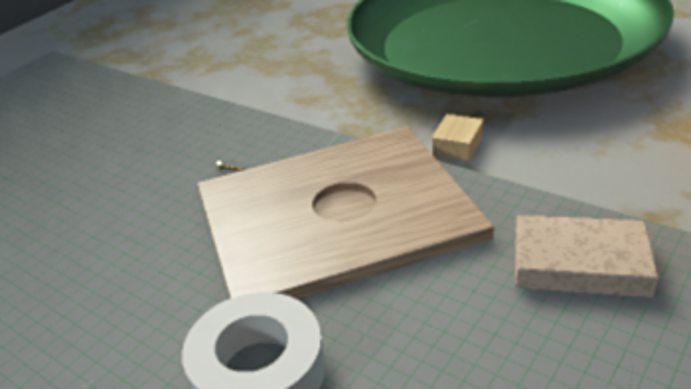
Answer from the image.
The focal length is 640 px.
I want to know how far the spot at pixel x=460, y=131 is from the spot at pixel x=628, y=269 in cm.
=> 14
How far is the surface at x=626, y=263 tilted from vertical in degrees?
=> 90
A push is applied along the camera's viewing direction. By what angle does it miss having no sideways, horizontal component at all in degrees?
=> 54
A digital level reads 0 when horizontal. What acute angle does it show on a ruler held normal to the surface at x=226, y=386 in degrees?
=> 90
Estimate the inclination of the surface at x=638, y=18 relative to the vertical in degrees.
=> 57
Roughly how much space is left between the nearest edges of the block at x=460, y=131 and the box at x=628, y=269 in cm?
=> 7
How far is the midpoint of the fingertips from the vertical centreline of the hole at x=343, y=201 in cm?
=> 21
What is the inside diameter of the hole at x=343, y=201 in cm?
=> 4
